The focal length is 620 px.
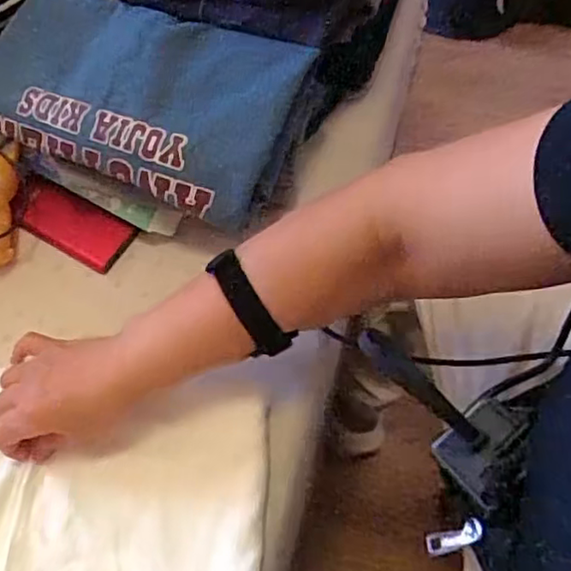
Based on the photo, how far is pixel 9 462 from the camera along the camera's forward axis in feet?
1.561

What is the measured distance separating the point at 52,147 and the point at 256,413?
0.917 ft

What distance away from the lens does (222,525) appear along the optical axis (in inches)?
18.02

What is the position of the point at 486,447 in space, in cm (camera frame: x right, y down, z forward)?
(10.9, 8.8, 40.5)

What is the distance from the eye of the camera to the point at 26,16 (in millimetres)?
565

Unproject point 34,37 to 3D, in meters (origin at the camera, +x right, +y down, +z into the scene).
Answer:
(-0.253, -0.250, 0.567)

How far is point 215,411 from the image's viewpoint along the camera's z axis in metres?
0.485

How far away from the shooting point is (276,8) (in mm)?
539

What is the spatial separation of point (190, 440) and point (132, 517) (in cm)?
6.5

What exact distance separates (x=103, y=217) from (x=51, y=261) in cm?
6.5

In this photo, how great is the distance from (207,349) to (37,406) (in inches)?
5.17

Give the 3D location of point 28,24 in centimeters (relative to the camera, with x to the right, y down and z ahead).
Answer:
(-26.0, -26.3, 56.4)

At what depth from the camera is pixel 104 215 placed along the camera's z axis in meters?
0.569

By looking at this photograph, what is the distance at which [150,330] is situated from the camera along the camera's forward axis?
1.430 feet

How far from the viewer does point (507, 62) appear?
1552 millimetres

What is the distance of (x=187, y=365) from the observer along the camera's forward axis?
0.436 metres

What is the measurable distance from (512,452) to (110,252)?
354 mm
